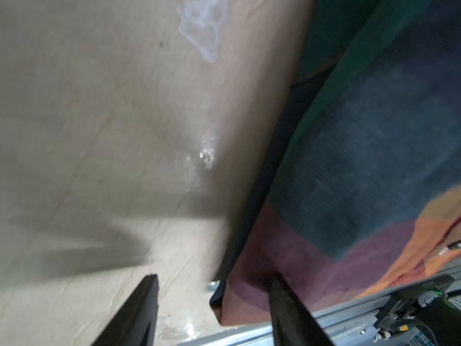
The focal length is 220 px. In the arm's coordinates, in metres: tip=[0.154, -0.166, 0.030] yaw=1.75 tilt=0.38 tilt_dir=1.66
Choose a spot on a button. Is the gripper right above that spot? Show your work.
Button: pixel (456, 246)
Spot straight below the gripper: (194, 246)
Gap right in the image ≈ 0.238 m
Gap up in the image ≈ -0.067 m
Image right, in the arm's axes = (cos(yaw), sin(yaw)) = (cos(1.75), sin(1.75)) = (-0.178, 0.984)
Image up, in the arm's axes = (-sin(yaw), cos(yaw)) = (-0.984, -0.178)
Move = gap right × image right + gap up × image up = 0.238 × (-0.178, 0.984) + (-0.067) × (-0.984, -0.178) = (0.024, 0.246) m
Target = tip + move = (0.154, -0.166) + (0.024, 0.246) = (0.178, 0.080) m
Distance to move = √(0.024² + 0.246²) = 0.247 m
Lined up (within 0.02 m)? 0.247 ≥ 0.02, so no
